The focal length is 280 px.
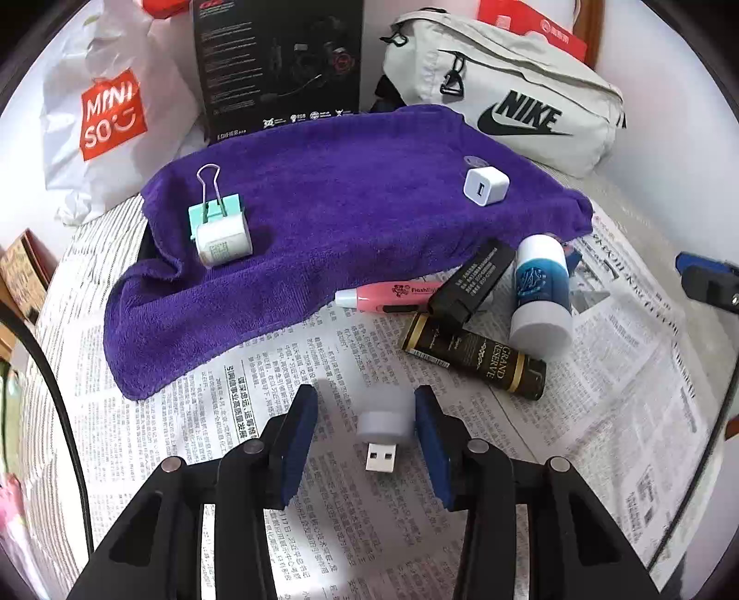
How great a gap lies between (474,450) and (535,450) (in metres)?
0.066

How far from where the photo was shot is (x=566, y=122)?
237 mm

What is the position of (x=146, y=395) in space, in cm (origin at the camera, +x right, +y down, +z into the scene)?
(-12.0, 4.1, 11.8)

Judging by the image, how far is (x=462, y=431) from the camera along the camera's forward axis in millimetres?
84

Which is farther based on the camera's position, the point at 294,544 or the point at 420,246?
the point at 420,246

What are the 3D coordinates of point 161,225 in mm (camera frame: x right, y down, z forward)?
(-143, -66, 153)

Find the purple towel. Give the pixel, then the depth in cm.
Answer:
(323, 222), 18.8 cm

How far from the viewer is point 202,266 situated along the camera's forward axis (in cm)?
16.5

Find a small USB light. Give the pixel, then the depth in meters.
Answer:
(383, 427), 0.097 meters

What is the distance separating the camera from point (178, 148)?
245 millimetres

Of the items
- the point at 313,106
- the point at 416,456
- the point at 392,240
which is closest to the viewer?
the point at 416,456

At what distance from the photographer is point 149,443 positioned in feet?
0.344

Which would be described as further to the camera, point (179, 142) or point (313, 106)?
point (313, 106)

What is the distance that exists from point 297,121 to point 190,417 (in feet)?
1.226

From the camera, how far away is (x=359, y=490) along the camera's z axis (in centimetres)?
10.3

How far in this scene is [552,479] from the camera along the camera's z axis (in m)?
0.057

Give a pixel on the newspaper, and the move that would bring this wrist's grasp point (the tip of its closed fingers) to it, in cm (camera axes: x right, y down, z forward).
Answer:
(258,383), offset (-5.2, -0.4, -0.1)

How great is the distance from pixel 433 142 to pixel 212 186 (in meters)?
0.246

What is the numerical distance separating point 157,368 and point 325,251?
10.8cm

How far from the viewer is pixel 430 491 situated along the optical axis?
0.102 m
